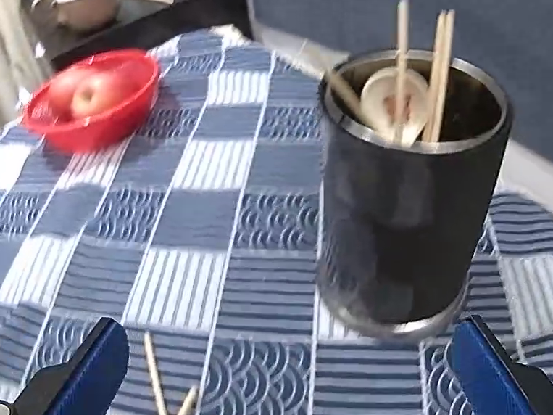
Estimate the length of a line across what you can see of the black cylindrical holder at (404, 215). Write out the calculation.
True size ≈ 9.4 cm
Edge pixels: (323, 198), (491, 199)
Size in the image = √((491 − 323)² + (199 − 198)²) = 168 px
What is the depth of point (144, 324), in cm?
32.0
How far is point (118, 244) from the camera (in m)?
0.380
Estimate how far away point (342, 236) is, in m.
0.258
